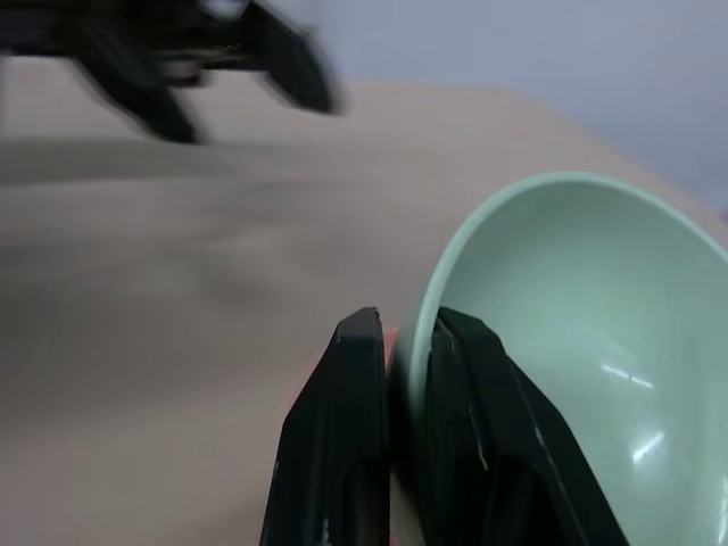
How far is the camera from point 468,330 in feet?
0.249

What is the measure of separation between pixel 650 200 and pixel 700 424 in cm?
7.2

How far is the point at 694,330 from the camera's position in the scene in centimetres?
13.6

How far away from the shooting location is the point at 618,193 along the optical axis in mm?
119

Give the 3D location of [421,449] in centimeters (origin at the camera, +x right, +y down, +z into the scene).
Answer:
(1.0, 2.7, 6.9)

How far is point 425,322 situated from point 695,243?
100mm

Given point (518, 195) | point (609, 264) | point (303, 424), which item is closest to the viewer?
point (303, 424)

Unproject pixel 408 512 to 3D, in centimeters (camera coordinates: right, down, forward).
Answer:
(0.8, 3.9, 7.3)

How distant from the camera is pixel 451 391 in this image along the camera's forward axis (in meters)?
0.067

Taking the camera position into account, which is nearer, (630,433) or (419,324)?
(419,324)

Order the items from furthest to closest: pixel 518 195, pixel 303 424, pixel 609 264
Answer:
pixel 609 264 → pixel 518 195 → pixel 303 424

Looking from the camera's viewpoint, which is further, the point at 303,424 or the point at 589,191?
the point at 589,191

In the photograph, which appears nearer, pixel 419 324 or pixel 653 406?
pixel 419 324

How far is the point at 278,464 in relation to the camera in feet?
0.202

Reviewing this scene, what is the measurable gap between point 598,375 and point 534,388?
3.46 inches

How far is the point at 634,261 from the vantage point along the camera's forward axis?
0.134m

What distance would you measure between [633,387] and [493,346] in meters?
0.097

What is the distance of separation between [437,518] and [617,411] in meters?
0.096

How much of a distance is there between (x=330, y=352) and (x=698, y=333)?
12.5 cm

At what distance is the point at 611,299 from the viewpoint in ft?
0.455

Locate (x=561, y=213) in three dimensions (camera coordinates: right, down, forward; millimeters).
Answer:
(54, -16, 118)

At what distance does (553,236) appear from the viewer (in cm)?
12.3

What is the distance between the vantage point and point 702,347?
0.135 m
